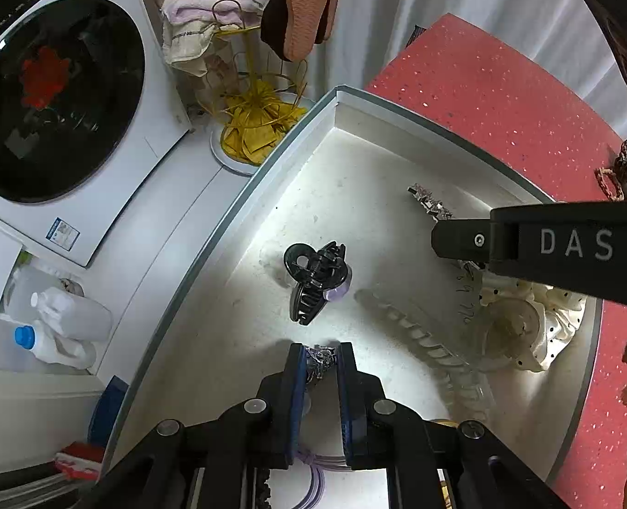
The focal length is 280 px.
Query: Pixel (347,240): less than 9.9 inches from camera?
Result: Yes
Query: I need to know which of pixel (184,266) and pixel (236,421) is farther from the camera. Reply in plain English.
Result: In terms of distance to the camera, between pixel (184,266) and pixel (236,421) the larger belongs to pixel (184,266).
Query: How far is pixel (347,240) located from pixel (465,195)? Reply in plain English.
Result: The 3D distance between pixel (347,240) and pixel (465,195) comes to 3.4 inches.
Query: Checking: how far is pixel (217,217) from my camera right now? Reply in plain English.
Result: The distance from the camera to pixel (217,217) is 31.0 inches.
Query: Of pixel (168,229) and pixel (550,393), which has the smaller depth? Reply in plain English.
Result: Of pixel (168,229) and pixel (550,393), nearest the camera position is pixel (550,393).
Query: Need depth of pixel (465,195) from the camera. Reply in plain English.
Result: Along the camera's viewing axis, pixel (465,195) is 6.4 inches out.
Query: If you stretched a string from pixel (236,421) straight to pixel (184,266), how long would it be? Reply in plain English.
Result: In the real scene, pixel (236,421) and pixel (184,266) are separated by 29.6 inches, point to point.
